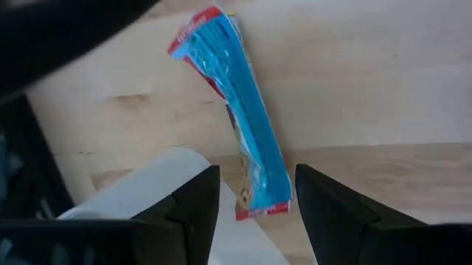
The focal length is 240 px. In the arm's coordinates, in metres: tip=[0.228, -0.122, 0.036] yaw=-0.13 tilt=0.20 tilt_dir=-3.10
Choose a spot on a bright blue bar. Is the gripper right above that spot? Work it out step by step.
Bright blue bar: pixel (235, 121)
Going straight down, the gripper lands at: (266, 149)
Error right in the image ≈ -0.018 m
Error up in the image ≈ 0.016 m
Image right, in the arm's axes = (cos(yaw), sin(yaw)) = (cos(-0.13), sin(-0.13)) = (0.992, -0.130)
Image up, in the arm's axes = (-sin(yaw), cos(yaw)) = (0.130, 0.992)
Move = error right · image right + error up · image up = -0.018 · (0.992, -0.130) + 0.016 · (0.130, 0.992) = (-0.016, 0.018) m
Target = tip + move = (0.228, -0.122) + (-0.016, 0.018) = (0.212, -0.104) m
Distance to move = √((-0.016)² + 0.018²) = 0.024 m
Lined up (within 0.02 m)? 0.024 ≥ 0.02, so no
